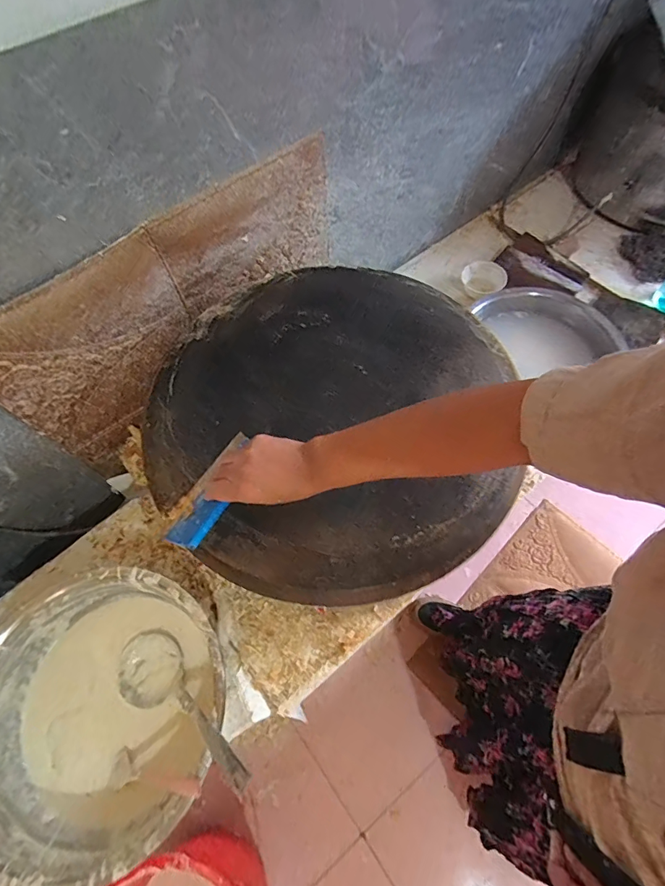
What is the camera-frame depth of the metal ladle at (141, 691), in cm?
64.1
